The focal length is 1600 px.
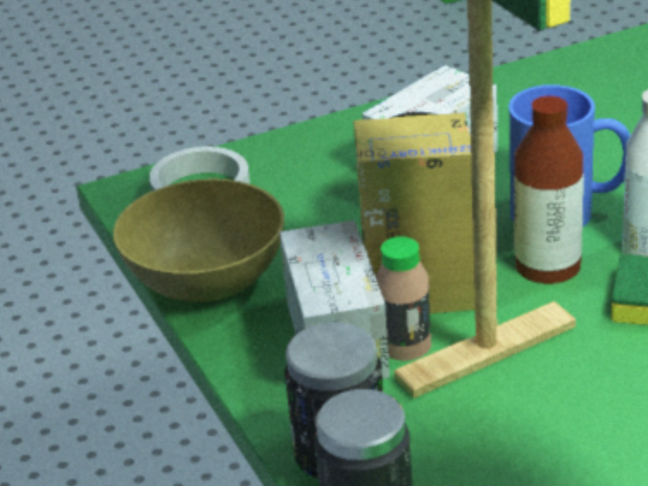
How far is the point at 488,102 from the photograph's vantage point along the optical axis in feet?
3.817

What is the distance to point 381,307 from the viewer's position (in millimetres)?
1248

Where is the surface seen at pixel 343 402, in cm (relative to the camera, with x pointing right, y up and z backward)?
(1.4, -11.1, -111.4)

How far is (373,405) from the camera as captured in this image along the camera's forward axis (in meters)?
1.108

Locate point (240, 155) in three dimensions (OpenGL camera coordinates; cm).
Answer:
(-7.9, 8.3, -154.5)

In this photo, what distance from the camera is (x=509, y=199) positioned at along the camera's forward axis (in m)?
1.494

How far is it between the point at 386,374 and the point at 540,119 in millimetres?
244

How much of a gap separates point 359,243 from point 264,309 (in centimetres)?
11.6

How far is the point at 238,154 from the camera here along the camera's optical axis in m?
1.548

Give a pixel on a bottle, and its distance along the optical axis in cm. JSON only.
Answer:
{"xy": [405, 299], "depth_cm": 127.0}

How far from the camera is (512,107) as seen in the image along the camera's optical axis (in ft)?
4.633

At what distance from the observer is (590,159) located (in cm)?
141.5

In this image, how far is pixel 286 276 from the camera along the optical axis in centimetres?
133.8

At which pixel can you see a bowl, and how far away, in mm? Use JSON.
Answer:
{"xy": [200, 238], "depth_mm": 1454}
